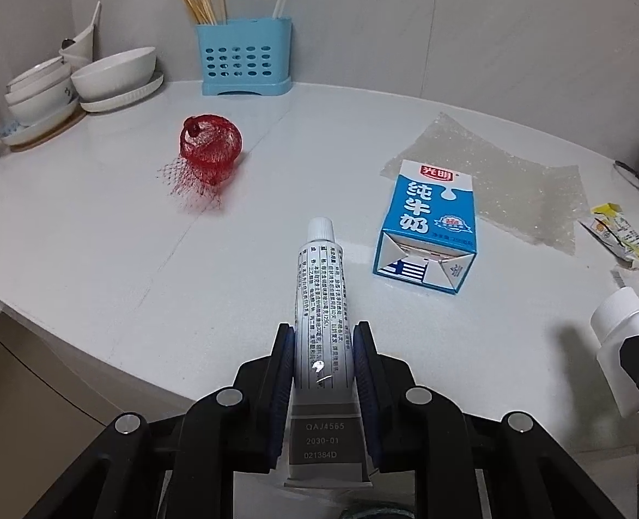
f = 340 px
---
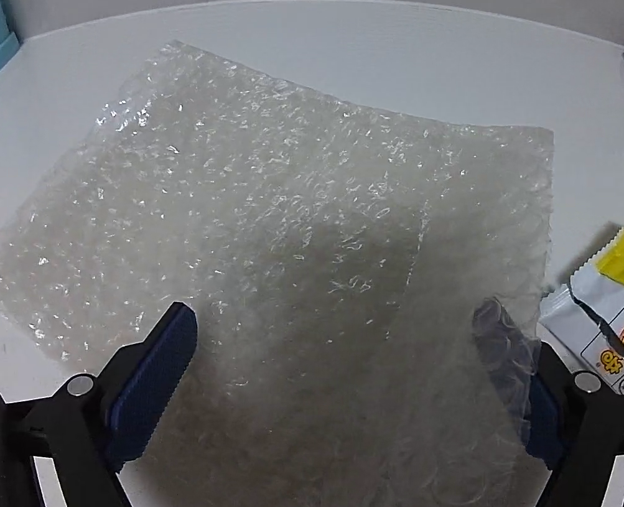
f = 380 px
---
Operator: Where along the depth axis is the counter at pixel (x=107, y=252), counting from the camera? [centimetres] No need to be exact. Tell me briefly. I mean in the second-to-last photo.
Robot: Approximately 25 centimetres.
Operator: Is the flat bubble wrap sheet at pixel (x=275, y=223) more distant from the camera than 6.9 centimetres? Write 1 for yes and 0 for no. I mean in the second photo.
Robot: 1
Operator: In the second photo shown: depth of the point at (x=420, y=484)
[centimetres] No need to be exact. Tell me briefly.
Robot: About 10 centimetres.
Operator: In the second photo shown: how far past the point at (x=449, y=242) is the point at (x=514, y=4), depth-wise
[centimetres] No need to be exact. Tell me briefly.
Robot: Roughly 12 centimetres.
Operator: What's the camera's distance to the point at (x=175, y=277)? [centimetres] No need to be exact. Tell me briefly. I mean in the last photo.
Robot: That's 14 centimetres.
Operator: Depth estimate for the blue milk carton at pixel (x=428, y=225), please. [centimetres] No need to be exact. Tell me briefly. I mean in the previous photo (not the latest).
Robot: 22 centimetres, roughly.
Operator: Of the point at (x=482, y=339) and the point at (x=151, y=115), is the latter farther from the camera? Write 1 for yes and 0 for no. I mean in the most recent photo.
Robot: 1
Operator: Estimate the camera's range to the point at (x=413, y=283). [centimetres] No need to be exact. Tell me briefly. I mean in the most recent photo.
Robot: I'd estimate 14 centimetres.
